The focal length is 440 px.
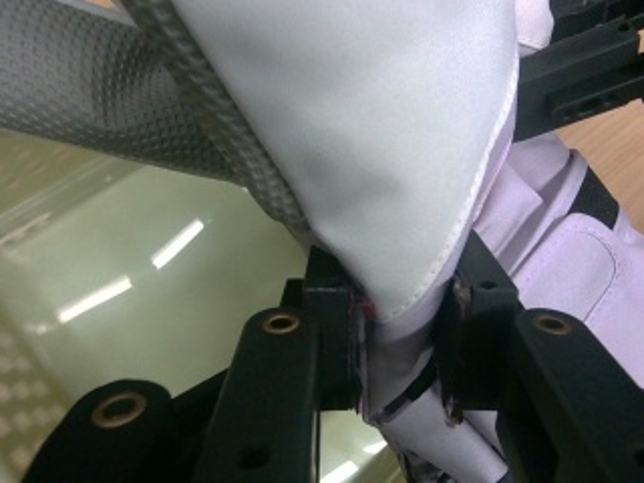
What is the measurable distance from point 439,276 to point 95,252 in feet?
0.77

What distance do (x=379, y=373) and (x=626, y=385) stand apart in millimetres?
50

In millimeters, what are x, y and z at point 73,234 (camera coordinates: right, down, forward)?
(-143, -4, 260)

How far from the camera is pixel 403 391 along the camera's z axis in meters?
0.09

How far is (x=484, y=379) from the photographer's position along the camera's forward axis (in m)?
0.08

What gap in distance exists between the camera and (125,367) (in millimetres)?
243

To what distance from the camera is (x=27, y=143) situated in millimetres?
240

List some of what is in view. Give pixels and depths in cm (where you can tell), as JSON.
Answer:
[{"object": "basket", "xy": [75, 302], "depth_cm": 24.9}, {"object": "glove", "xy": [407, 182]}]

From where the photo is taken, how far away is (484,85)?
6.5cm

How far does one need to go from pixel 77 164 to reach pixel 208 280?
104 mm

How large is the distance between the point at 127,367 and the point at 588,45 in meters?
0.25

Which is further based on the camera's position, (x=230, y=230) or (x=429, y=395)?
(x=230, y=230)

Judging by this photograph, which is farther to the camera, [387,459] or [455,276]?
[387,459]

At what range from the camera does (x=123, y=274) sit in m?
0.26

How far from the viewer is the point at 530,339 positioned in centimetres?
6.4

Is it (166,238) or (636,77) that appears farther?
(166,238)

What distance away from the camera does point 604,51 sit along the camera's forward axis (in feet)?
0.33

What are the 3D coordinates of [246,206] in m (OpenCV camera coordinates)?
(-0.048, -0.022, 0.282)
